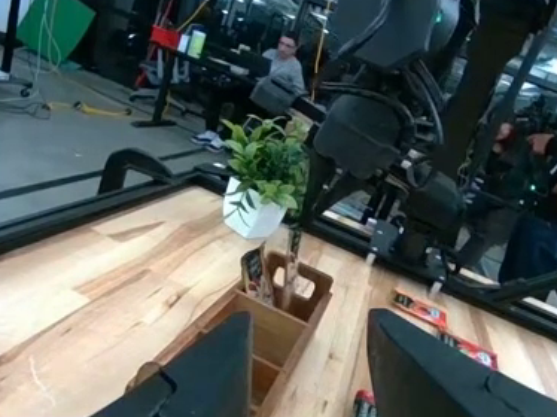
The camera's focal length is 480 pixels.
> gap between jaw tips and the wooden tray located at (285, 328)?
29.4 centimetres from the fingertips.
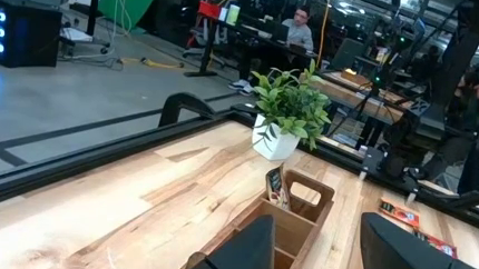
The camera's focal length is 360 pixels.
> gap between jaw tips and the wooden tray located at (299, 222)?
29.2 centimetres from the fingertips.
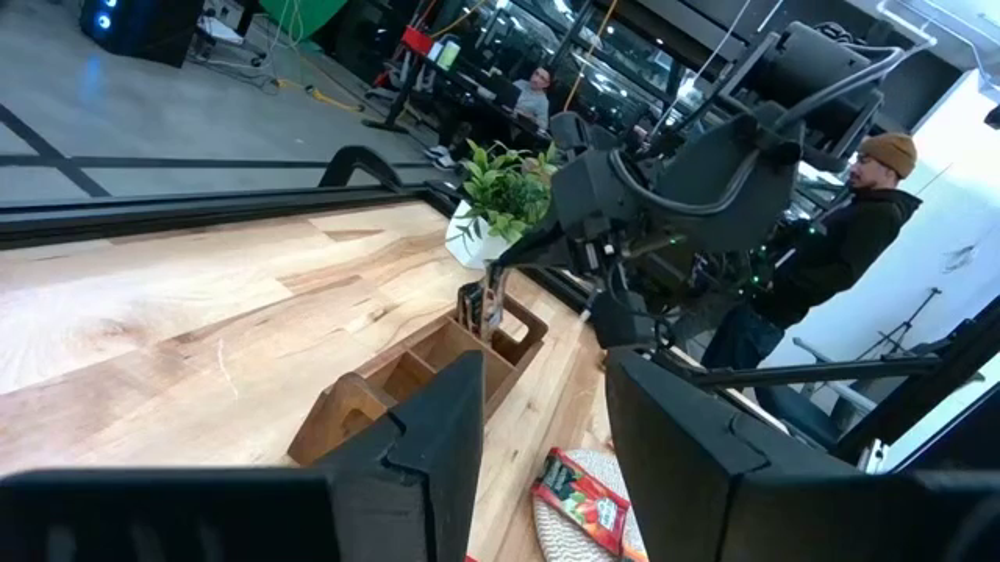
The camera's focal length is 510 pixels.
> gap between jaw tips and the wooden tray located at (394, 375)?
24.7 centimetres from the fingertips.
